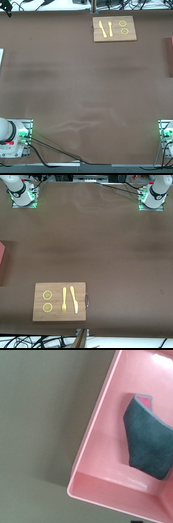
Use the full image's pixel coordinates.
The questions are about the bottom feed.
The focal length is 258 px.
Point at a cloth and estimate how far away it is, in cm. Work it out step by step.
Position in the image: (152, 437)
Edge pixels: (131, 466), (161, 420)
Size in pixels = √((161 - 131)² + (466 - 420)²) = 55 px
Actual size ≈ 12.2 cm
Depth = focal length × actual size / size in pixels = 258 × 12.2 / 55 = 57.2 cm
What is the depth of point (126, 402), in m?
0.537
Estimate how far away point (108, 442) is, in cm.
56.1
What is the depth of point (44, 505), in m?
0.602
